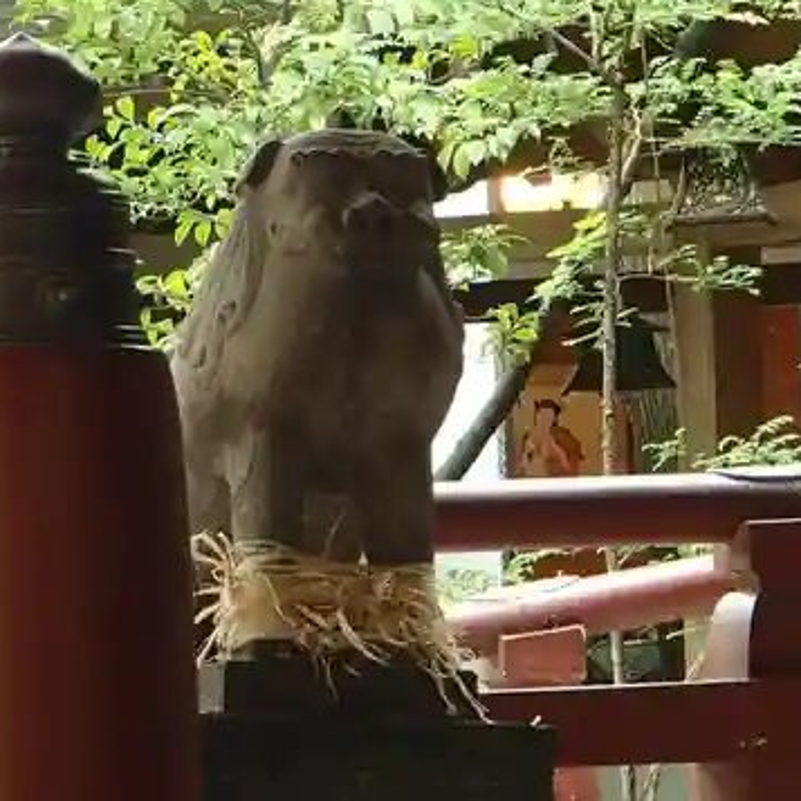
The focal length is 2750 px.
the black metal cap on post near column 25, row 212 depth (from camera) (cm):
296
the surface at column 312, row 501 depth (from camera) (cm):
371
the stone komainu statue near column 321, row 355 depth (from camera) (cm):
368
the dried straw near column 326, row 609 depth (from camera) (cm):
368
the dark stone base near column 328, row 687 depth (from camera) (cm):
366
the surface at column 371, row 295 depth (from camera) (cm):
369
